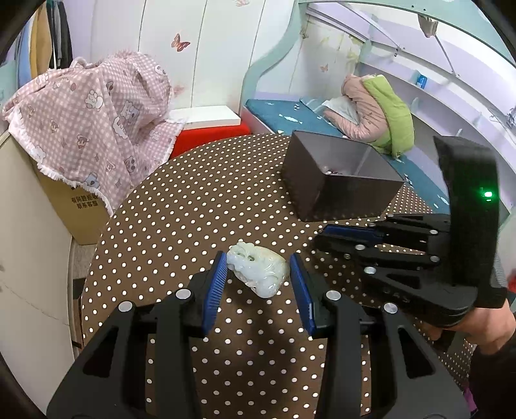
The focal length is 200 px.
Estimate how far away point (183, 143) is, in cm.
106.8
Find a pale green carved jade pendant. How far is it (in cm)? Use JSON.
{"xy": [258, 270], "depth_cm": 11.5}
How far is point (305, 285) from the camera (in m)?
0.09
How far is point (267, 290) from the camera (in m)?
0.11
